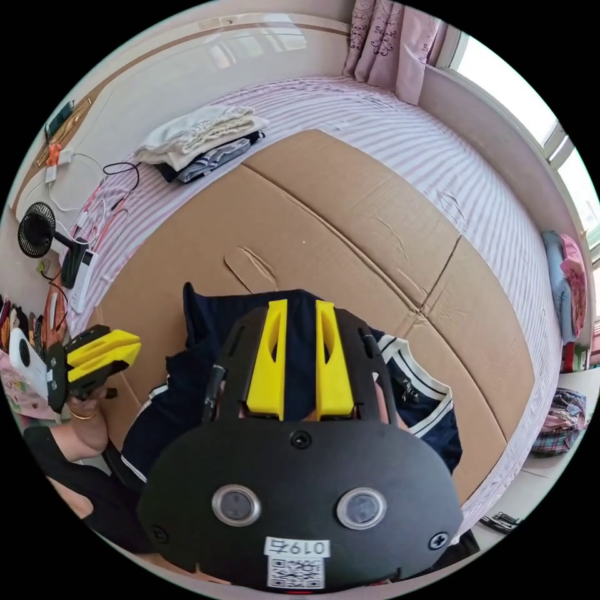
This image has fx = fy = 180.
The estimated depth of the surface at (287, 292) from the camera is 29.3 centimeters.
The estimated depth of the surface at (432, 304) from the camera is 29.9 centimeters.
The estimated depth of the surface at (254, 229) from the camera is 32.9 centimeters.
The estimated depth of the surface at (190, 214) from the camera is 33.7 centimeters.
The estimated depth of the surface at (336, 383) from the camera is 6.8 centimeters.
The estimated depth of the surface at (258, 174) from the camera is 36.0 centimeters.
